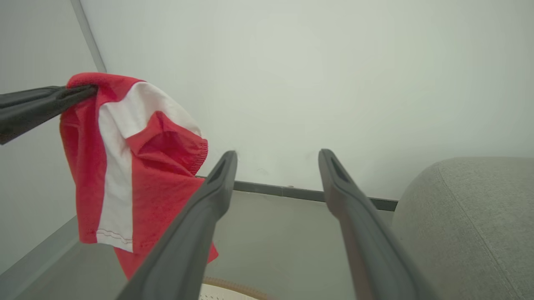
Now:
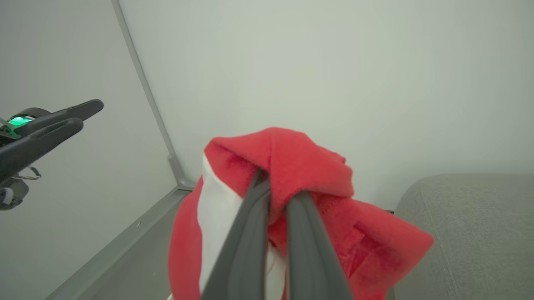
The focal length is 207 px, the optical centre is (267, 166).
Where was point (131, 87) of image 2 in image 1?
[70, 42]
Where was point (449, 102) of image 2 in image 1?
[462, 75]
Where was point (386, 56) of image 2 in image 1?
[398, 13]
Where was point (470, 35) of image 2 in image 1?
out of view
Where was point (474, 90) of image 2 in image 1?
[491, 63]
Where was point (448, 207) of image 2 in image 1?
[486, 195]
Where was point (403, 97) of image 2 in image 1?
[412, 67]
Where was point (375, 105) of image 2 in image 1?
[378, 76]
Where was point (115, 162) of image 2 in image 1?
[47, 139]
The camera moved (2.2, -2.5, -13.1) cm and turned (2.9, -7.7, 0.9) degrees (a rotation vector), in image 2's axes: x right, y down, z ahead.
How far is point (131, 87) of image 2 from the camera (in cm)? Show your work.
In image 1: (70, 42)
Lens distortion: too large to triangulate
Estimated depth ≈ 90.6 cm
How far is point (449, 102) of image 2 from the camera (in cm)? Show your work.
In image 1: (462, 75)
Lens distortion: too large to triangulate
Estimated depth ≈ 53.9 cm
